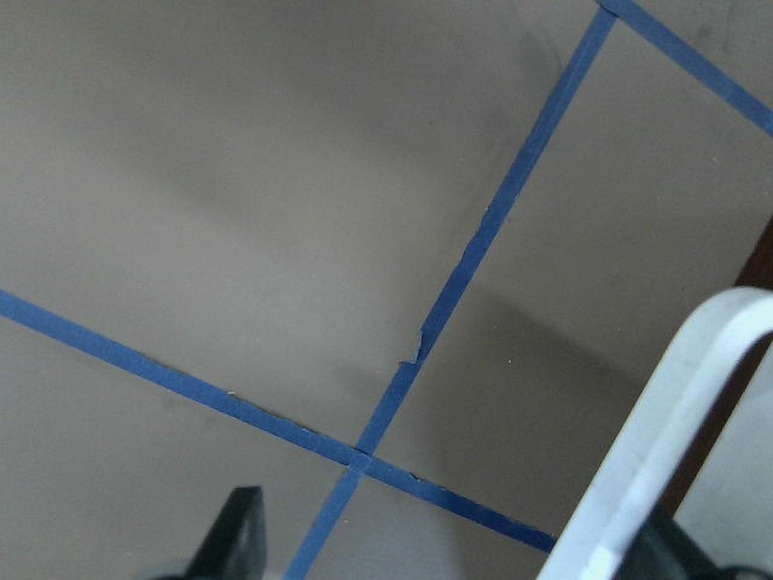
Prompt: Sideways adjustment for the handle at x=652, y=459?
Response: 5.4 cm to the right

